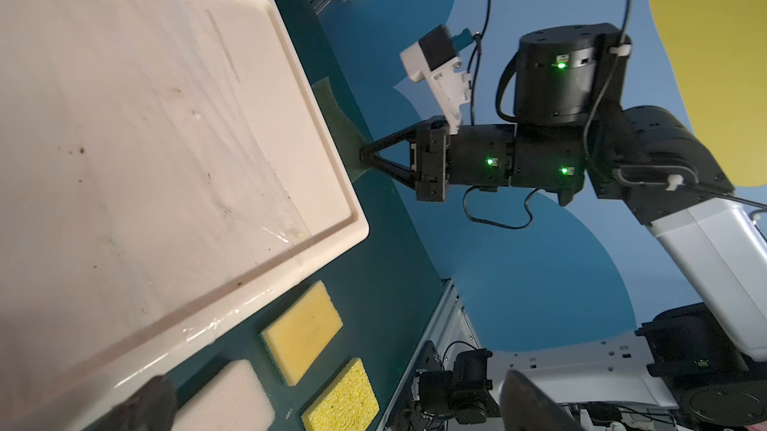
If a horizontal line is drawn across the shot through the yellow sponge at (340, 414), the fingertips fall above it.
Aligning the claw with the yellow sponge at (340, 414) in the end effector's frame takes 0.006 meters to the right and 0.343 meters down.
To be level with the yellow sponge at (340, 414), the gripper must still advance 0.191 meters.
